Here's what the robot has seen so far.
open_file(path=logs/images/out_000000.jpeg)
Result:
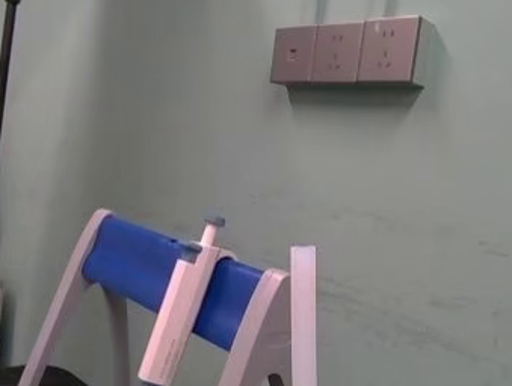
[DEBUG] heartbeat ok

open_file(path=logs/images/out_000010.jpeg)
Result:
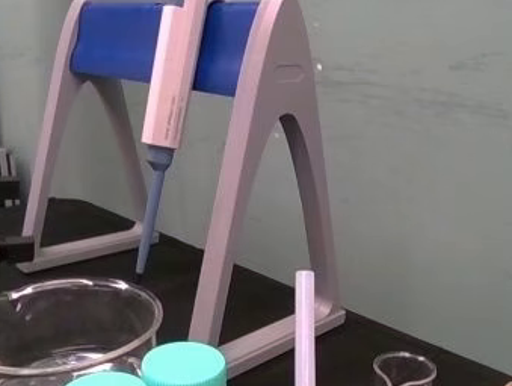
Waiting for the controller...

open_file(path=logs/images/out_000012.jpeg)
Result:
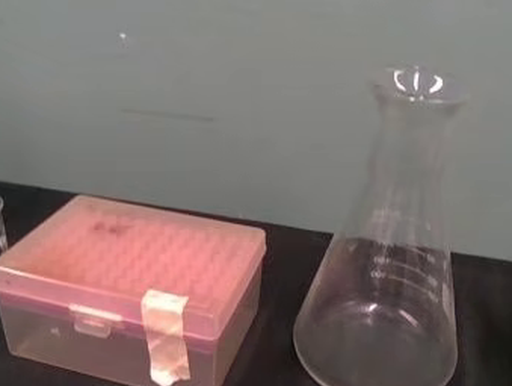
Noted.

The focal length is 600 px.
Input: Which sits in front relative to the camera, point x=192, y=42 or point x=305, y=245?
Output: point x=305, y=245
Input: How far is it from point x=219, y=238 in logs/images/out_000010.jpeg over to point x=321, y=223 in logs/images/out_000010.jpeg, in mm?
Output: 100 mm
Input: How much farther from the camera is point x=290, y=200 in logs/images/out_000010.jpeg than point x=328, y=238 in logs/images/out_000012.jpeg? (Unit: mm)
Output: 511 mm
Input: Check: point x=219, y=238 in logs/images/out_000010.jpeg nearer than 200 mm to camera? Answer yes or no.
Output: no
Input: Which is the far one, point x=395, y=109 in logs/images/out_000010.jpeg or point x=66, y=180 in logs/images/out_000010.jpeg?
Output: point x=66, y=180 in logs/images/out_000010.jpeg
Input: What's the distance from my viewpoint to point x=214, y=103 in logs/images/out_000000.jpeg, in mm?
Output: 1089 mm
